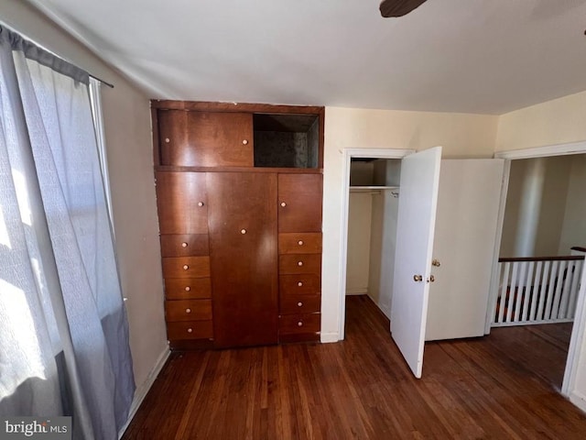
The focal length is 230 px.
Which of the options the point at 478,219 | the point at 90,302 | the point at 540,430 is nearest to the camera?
the point at 90,302

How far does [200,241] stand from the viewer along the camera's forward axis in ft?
6.93

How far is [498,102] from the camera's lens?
1.91m

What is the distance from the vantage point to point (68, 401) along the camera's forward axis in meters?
1.01

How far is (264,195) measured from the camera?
2.11 m

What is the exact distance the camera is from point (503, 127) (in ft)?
7.34

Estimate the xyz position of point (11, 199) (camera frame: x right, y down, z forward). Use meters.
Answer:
(-0.97, -0.07, 0.79)

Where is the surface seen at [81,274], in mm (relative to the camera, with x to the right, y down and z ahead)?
(-972, 251, 1059)

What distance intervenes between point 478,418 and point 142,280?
262 centimetres

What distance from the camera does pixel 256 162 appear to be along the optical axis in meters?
2.45

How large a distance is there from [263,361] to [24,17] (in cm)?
256

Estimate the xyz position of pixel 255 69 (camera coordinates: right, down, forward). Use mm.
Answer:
(-235, -932, 1423)

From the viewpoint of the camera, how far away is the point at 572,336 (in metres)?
1.75

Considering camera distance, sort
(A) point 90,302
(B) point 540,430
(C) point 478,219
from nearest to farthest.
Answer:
1. (A) point 90,302
2. (B) point 540,430
3. (C) point 478,219

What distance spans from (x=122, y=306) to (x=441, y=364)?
261 cm

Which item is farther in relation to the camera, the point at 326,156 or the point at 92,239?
the point at 326,156

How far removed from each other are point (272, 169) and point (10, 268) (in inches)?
64.4

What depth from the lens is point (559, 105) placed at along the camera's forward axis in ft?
5.90

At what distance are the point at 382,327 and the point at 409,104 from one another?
2.33 m

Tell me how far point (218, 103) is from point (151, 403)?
2416 millimetres

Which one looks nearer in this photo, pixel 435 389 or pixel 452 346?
pixel 435 389

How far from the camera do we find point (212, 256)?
2.14 meters
